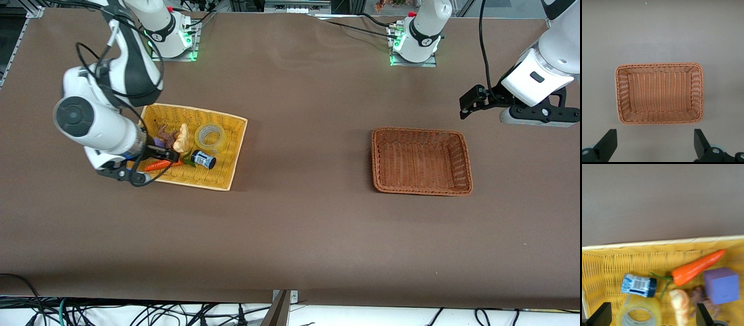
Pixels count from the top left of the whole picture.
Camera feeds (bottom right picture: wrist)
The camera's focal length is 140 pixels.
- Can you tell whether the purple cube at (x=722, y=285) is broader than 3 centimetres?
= yes
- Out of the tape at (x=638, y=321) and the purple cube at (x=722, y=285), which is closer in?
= purple cube
